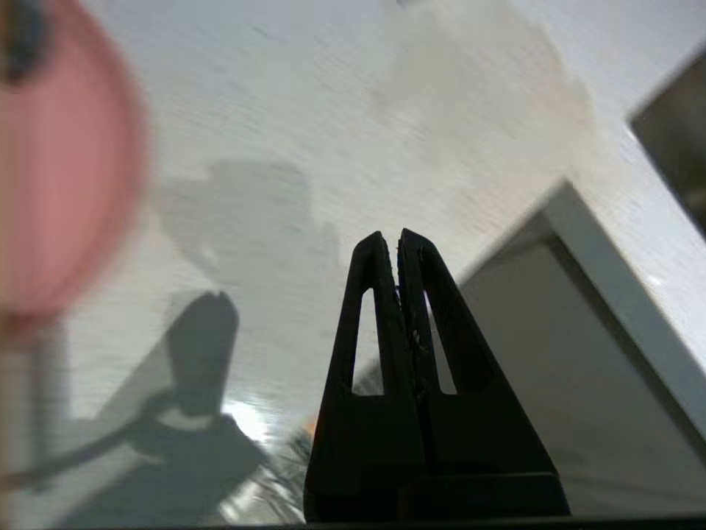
Q: From the camera's point of view, is the point at column 147, row 442 or the point at column 462, row 266 farther away? Format: JSON
A: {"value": "point at column 462, row 266"}
Q: What's the depth to the point at column 85, row 43? [centimeters] Format: JSON
A: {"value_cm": 21.8}
Q: From the camera's viewpoint, is the point at column 317, row 322 closer in than the point at column 17, row 329? Format: JSON
A: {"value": false}
Q: Looking at this photo, what's the depth of the point at column 182, row 475? [centimeters] Format: JSON
A: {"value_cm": 20.9}
Q: So how far away from us is the point at column 123, row 52 in this picture? [centimeters] Format: JSON
A: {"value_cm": 21.9}
Q: I want to know how far the point at column 123, row 52 is from the point at column 317, row 322. [centimeters] Format: JSON
A: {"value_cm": 15.5}
Q: Length of the straight line joining the point at column 182, row 475 and the point at column 147, row 442? [centimeters] Format: JSON
A: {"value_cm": 2.1}
